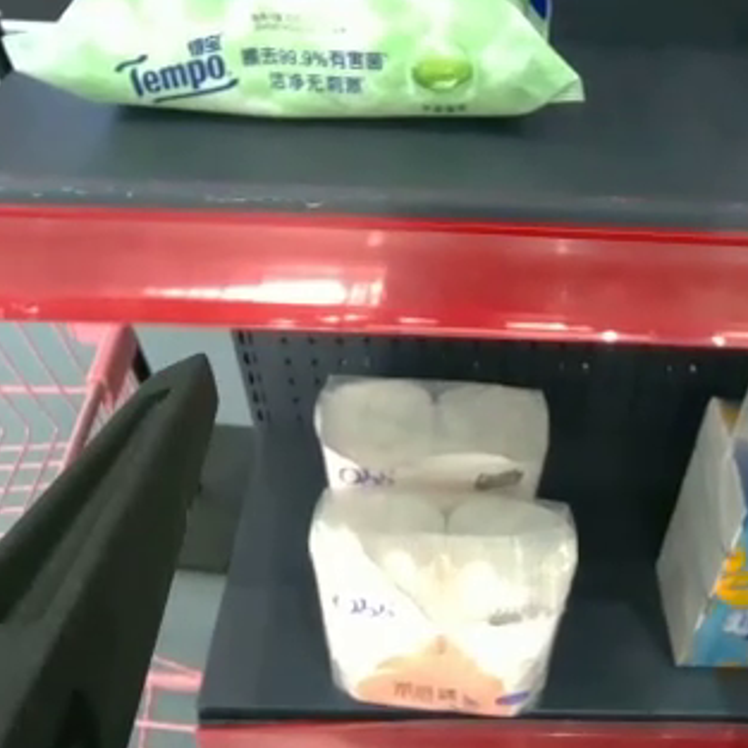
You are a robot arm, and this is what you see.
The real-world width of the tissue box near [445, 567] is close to 15.7 centimeters.
